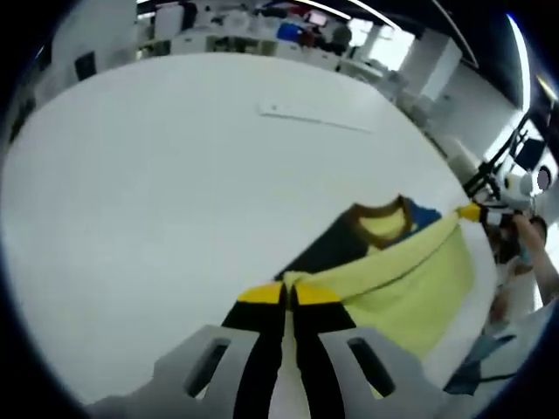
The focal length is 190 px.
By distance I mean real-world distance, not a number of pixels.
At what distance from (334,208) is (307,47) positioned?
7.288 ft

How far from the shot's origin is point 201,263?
0.15 metres

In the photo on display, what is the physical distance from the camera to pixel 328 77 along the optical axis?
0.65 metres

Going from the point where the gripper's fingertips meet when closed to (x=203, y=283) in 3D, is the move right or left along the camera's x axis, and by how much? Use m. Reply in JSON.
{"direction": "left", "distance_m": 0.068}

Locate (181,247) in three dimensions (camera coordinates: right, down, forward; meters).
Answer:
(-0.097, 0.039, 0.148)

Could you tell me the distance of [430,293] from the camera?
0.18 metres

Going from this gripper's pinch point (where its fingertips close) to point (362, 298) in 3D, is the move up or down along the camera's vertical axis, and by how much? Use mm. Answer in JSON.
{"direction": "down", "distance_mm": 37}

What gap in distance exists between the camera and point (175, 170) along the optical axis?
192 millimetres

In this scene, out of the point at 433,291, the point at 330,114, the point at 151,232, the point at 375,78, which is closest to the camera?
the point at 151,232

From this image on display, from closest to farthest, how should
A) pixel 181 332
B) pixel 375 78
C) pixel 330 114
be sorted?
pixel 181 332 → pixel 330 114 → pixel 375 78

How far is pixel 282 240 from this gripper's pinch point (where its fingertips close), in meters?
0.06

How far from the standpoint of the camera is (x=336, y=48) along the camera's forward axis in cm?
169.0

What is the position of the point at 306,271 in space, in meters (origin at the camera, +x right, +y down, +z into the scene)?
(0.018, 0.062, 0.166)

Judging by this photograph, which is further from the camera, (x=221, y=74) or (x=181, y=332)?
(x=221, y=74)

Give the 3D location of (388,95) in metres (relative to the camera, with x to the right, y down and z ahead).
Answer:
(1.258, -1.348, 1.751)

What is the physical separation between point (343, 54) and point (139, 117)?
2.61 metres

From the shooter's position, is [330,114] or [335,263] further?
[330,114]

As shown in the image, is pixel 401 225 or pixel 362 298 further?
pixel 401 225

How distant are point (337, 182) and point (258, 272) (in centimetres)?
16.6

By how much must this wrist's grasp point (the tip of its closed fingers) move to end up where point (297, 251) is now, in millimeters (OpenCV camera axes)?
(13, -4, 54)

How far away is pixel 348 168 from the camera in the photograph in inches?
11.06

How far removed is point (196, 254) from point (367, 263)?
0.15 meters

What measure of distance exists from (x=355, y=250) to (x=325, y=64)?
2.38m

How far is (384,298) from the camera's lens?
150 mm

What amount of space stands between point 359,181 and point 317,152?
80mm

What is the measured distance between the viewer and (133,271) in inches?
4.65

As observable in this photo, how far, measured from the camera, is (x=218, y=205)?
184 mm
